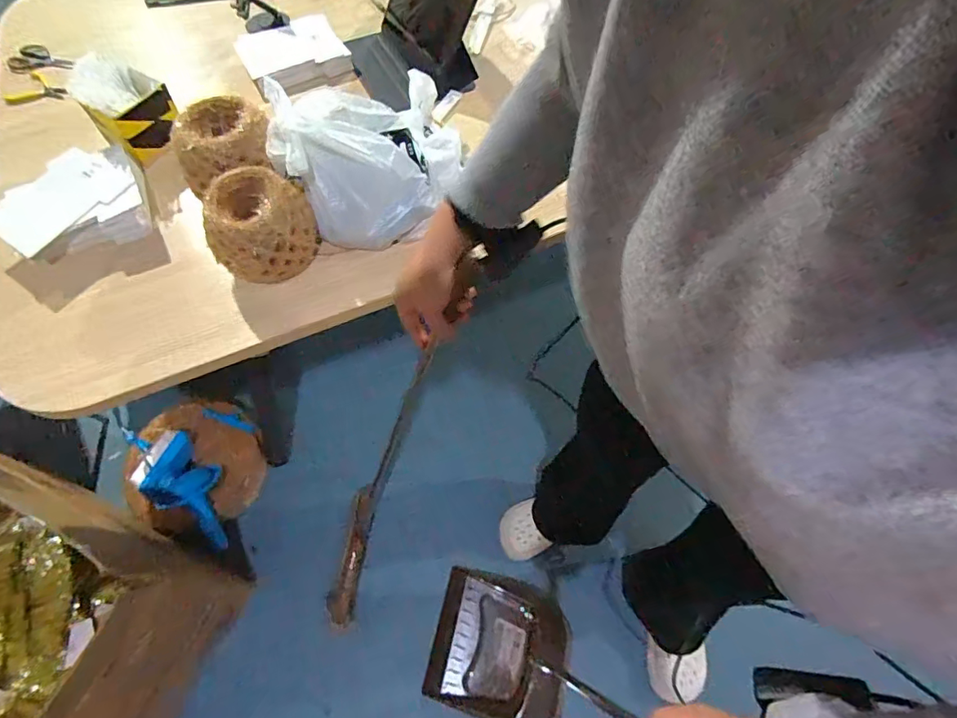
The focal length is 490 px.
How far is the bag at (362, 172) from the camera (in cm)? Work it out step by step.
Edges: (267, 152), (462, 152)
True size ≈ 28.2 cm
Apparent size = 462 − 267 = 195 px
Depth = focal length × true size / apparent size = 490 × 28.2 / 195 = 70.9 cm
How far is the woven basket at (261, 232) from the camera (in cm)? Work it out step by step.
Edges: (203, 227), (318, 228)
True size ≈ 15.6 cm
Apparent size = √((318 − 203)² + (228 − 227)²) = 115 px
Depth = focal length × true size / apparent size = 490 × 15.6 / 115 = 66.5 cm
